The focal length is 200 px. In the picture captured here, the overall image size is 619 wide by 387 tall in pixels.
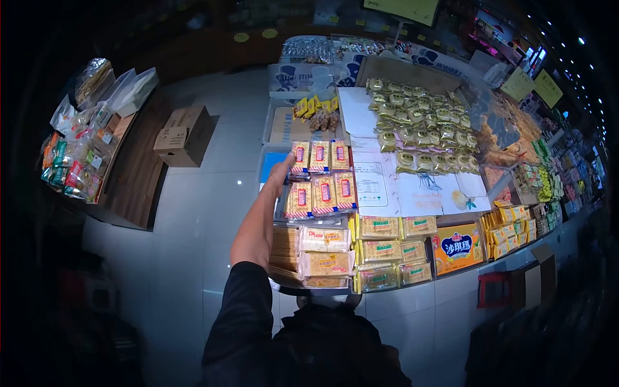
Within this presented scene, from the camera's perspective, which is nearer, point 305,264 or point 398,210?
point 305,264

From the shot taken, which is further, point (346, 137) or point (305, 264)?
point (346, 137)

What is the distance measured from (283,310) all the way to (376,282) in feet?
3.114

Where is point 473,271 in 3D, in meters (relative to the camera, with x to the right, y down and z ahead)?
(1.342, 0.704, 1.227)

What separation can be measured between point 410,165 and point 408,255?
28.1 cm

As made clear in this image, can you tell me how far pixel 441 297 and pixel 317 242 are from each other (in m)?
1.362

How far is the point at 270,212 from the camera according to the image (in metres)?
0.451

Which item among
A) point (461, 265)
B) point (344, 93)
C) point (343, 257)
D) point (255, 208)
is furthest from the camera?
point (344, 93)

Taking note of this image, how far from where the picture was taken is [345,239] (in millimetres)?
522

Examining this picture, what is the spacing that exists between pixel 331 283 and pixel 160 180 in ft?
5.670

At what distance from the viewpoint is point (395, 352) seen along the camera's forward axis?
475 mm

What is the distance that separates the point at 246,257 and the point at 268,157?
442mm

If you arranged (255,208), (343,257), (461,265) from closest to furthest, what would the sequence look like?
(255,208), (343,257), (461,265)

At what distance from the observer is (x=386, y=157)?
59.8cm

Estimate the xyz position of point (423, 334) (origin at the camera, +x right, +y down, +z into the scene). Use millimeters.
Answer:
(789, 1085, 1047)

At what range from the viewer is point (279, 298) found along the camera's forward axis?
116.7 cm

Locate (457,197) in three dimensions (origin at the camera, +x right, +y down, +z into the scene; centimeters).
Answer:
(48.1, 2.5, 56.7)

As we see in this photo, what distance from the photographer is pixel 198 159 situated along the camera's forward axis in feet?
4.849

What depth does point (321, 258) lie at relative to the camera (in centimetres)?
48.7

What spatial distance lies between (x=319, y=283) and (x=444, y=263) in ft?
1.460

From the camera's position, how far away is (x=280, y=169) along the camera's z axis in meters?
0.531

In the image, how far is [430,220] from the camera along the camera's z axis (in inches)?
20.10

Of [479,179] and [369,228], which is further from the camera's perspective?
[479,179]
